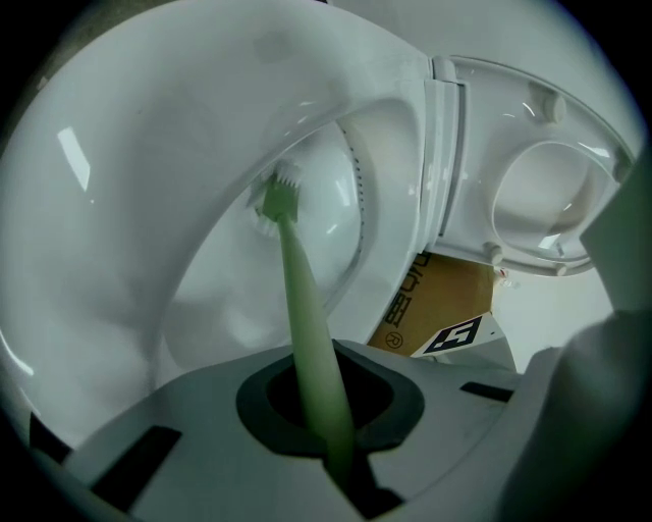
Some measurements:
I want to know how far point (x=387, y=158) is from the camera.
1) 20 cm 2) 35 cm
1)
Please tell me the depth of point (x=342, y=171) as seen from the camera.
1) 27 cm 2) 12 cm 3) 6 cm 4) 3 cm
1)
What's the depth to point (x=265, y=295)?
1) 57 cm 2) 28 cm
2)
Is it point (x=394, y=341) or point (x=370, y=160) that's farther from the camera?
1) point (x=394, y=341) 2) point (x=370, y=160)
1)
What's the camera depth reading for point (x=366, y=289)?
1) 5 cm 2) 29 cm 3) 16 cm 4) 9 cm
2)
Please report the distance between the lens and point (x=441, y=163).
1) 12 cm 2) 19 cm
2)
